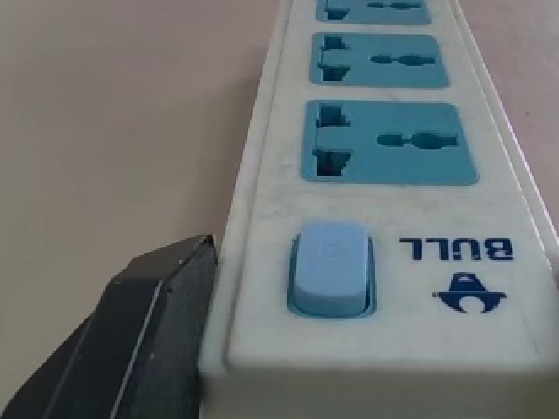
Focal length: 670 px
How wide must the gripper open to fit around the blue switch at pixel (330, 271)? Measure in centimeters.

Maybe 1.2 cm.

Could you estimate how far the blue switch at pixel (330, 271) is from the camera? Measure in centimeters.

9.4 cm.

